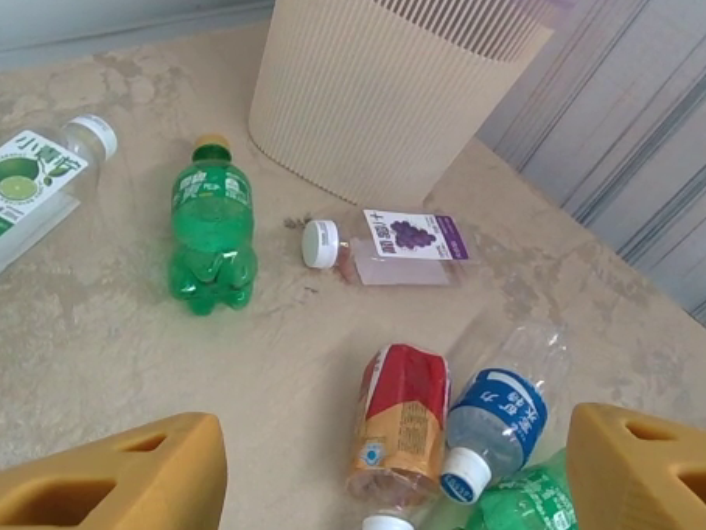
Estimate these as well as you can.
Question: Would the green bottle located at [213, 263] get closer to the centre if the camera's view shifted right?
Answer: no

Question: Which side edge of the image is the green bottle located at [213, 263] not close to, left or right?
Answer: right

